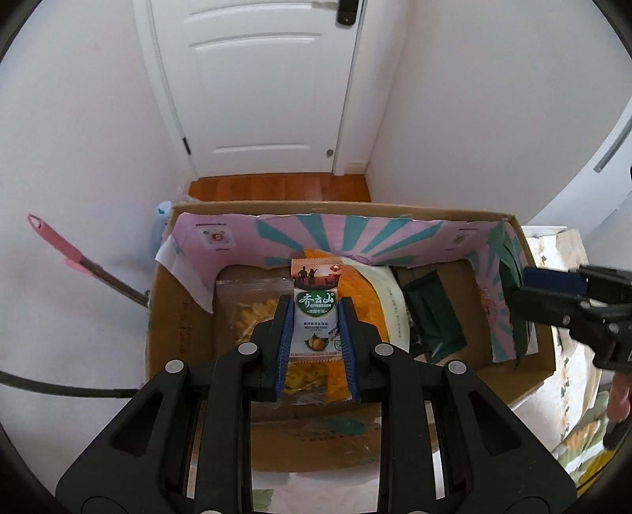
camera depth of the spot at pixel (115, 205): 58.6 centimeters.
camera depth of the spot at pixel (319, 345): 11.1 centimeters.
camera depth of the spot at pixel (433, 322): 21.9 centimeters.
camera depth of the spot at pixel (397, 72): 76.1 centimeters.
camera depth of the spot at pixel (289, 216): 16.8 centimeters.
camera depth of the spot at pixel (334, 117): 97.4 centimeters.
